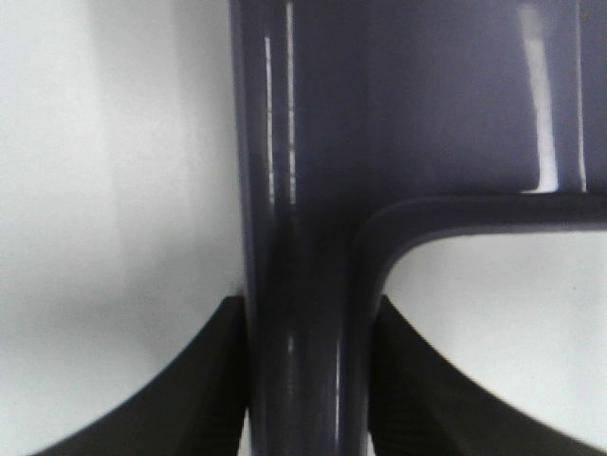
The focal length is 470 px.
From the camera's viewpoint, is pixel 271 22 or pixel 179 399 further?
pixel 271 22

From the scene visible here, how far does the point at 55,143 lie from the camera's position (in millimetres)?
115

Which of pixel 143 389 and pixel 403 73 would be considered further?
pixel 403 73

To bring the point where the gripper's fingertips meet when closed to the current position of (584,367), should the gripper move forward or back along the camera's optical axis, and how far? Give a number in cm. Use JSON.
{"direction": "forward", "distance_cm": 3.0}

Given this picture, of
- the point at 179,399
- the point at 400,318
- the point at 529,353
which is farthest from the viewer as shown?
the point at 529,353

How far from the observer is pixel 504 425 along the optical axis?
0.066 meters

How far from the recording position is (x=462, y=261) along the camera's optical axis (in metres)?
0.135

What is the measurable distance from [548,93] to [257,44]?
7.9 cm

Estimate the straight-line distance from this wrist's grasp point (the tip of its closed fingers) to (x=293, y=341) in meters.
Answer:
0.017

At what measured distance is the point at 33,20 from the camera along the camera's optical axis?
4.26 inches

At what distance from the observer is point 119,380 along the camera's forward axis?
5.20 inches

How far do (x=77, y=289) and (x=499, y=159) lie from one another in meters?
0.119

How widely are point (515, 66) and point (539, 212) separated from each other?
0.041m

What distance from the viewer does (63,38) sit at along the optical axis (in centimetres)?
11.0

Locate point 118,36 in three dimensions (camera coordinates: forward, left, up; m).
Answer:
(0.111, 0.043, 0.040)

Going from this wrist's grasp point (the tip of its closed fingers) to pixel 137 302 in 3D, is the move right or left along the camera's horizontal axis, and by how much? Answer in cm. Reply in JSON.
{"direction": "left", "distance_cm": 4.4}

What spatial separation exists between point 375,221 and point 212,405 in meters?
0.070

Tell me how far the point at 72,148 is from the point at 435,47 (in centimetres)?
9.5

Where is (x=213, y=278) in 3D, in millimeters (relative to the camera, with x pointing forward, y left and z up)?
(128, 24, -20)

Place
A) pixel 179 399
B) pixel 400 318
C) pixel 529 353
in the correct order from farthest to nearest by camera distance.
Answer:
pixel 529 353 → pixel 400 318 → pixel 179 399

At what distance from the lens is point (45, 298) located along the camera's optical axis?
0.124 m

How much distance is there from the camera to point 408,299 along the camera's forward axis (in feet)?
0.449

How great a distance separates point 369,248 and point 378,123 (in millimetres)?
35

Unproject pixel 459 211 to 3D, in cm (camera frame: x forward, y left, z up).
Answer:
(13.2, -4.4, -0.1)

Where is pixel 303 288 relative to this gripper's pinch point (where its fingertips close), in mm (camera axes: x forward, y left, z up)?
(12, -1, 9)

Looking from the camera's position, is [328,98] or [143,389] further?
[328,98]

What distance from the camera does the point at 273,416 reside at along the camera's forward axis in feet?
0.453
